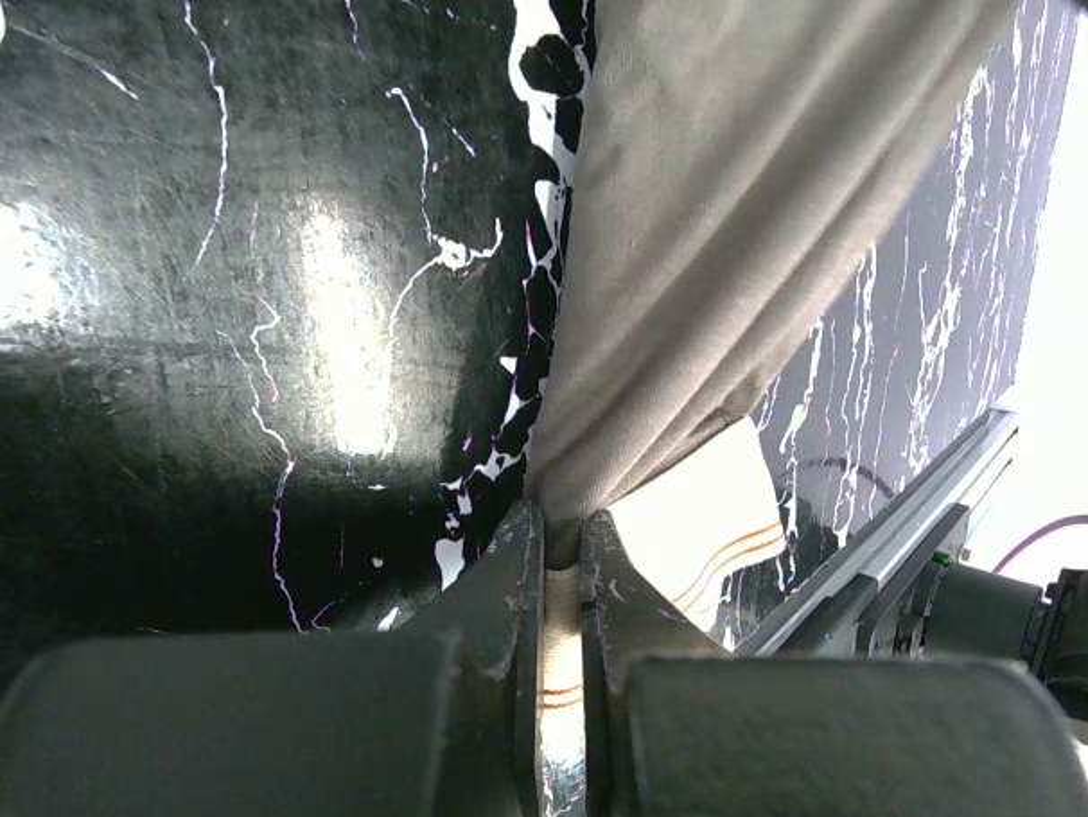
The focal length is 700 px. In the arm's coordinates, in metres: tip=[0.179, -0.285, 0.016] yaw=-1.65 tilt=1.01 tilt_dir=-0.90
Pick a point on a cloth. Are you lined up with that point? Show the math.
Cloth: pixel (760, 133)
Spot straight below the gripper: (568, 528)
Offset right in the picture ≈ 0.059 m
Offset up in the picture ≈ 0.085 m
Picture right, in the arm's axes = (cos(yaw), sin(yaw)) = (cos(-1.65), sin(-1.65)) = (-0.079, -0.997)
Picture up, in the arm's axes = (-sin(yaw), cos(yaw)) = (0.997, -0.079)
Move = offset right × picture right + offset up × picture up = 0.059 × (-0.079, -0.997) + 0.085 × (0.997, -0.079) = (0.080, -0.066) m
Goal = tip + move = (0.179, -0.285) + (0.080, -0.066) = (0.259, -0.351) m
Length of the move = √(0.080² + (-0.066)²) = 0.104 m
Lined up (within 0.02 m)? 0.104 ≥ 0.02, so no
